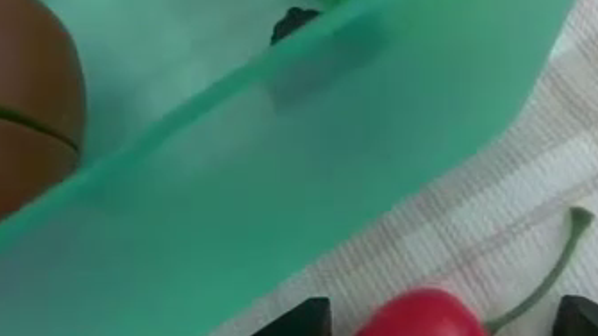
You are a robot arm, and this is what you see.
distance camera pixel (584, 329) 8.4 cm from the camera.
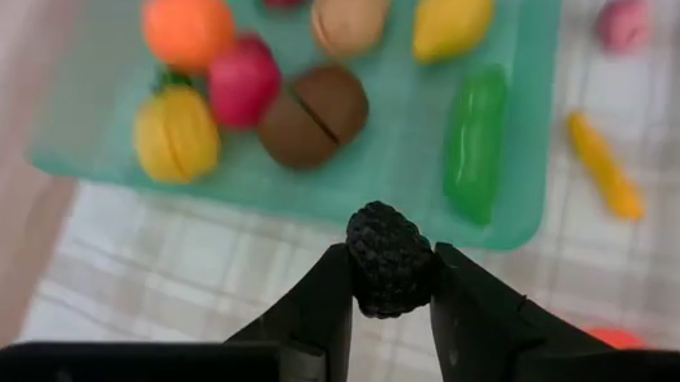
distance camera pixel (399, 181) 24.9 cm from the camera.
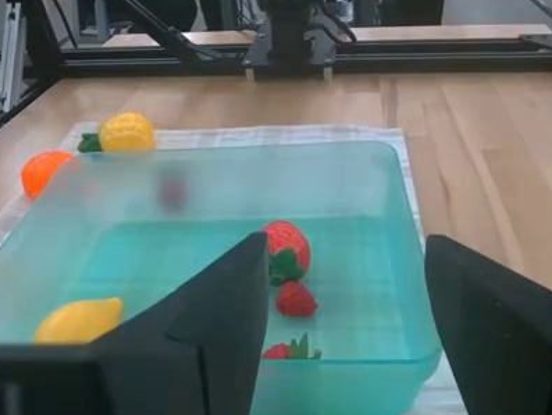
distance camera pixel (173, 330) 6.5 cm from the camera.
